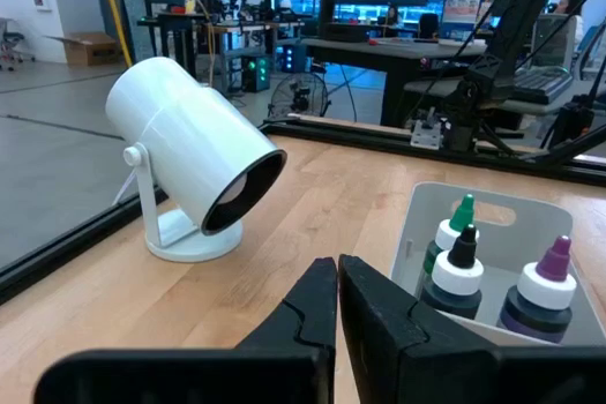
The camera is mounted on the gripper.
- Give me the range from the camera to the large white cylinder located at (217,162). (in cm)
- 31.8 cm or so.
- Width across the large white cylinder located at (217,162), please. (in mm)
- About 96 mm, judging by the image.
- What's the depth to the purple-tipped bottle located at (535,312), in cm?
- Its depth is about 21.9 cm.
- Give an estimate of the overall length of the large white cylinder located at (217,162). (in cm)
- 17.2 cm, roughly.
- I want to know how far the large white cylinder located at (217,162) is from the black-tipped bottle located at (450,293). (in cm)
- Roughly 20.6 cm.
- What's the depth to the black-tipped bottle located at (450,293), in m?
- 0.227 m or so.
